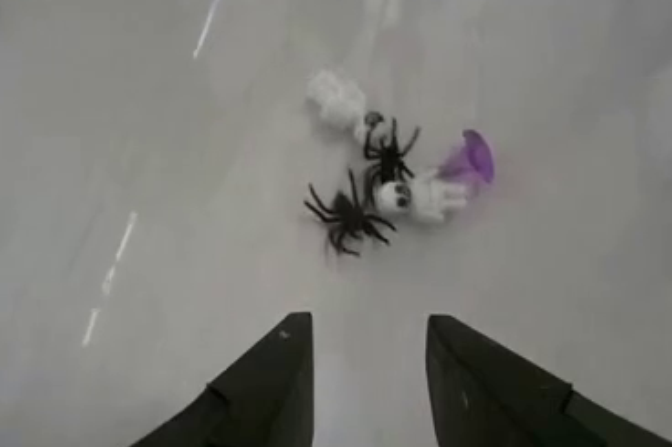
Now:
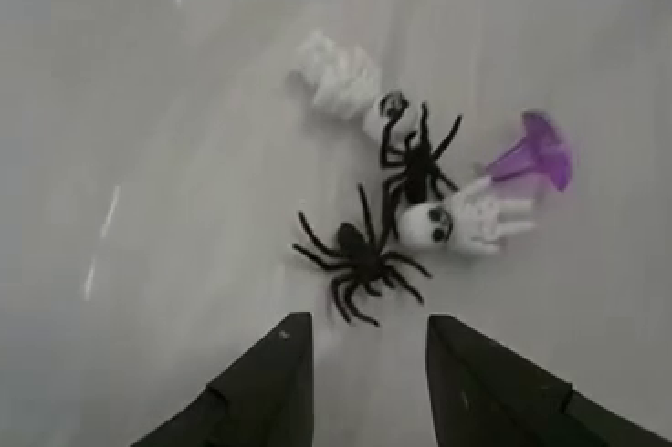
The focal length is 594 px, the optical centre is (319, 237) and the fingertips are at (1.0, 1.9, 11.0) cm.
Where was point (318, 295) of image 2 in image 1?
[319, 241]
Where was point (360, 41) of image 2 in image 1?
[356, 78]
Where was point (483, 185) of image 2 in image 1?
[433, 173]
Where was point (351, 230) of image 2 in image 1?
[343, 198]
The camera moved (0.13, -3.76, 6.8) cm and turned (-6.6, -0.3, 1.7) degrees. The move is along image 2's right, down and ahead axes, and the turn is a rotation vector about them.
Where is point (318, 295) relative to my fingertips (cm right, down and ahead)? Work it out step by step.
Same point in image 1: (319, 241)
Lens distortion: small
Without the rotation = (319, 241) rotated by (6.6, 0.3, -1.7) degrees = (321, 172)
Parallax in y = 172 - 295 = -123 px
Pixels from centre = 172 - 237 = -65 px
Depth = (focal length * move down - pixels from centre * move ahead) / parallax = (594 * (-3.76) - (-65) * 6.8) / (-123) = (-2233.44 - (-442)) / (-123) = -1791.44 / (-123) = 14.6 cm
Right of the camera = (x - centre x) * depth / focal length = (318 - 319) * 14.6 / 594 = 0.0 cm
Down from the camera = (y - centre y) * depth / focal length = (295 - 237) * 14.6 / 594 = 1.4 cm
From the fingertips = (right, down, depth) - fingertips = (0.0, 1.4, 14.6) - (1.0, 1.9, 11.0) = (-1.0, -0.5, 3.6) cm
Between the fingers? no
